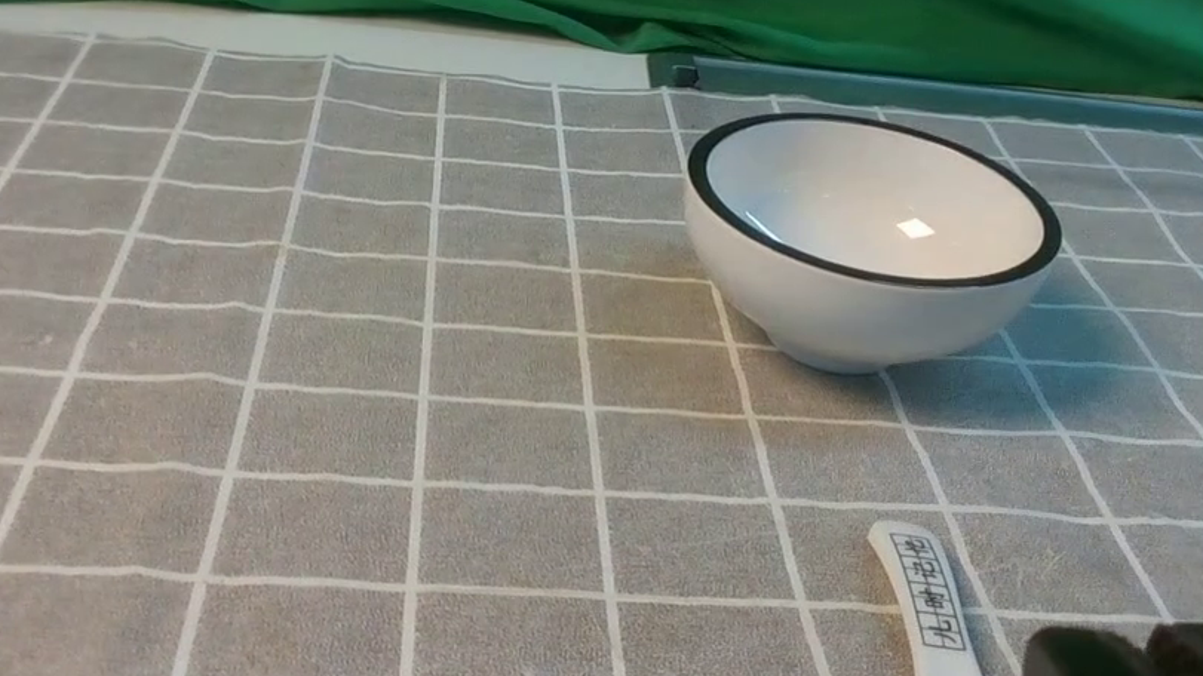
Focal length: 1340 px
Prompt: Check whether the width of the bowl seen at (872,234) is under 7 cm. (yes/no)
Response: no

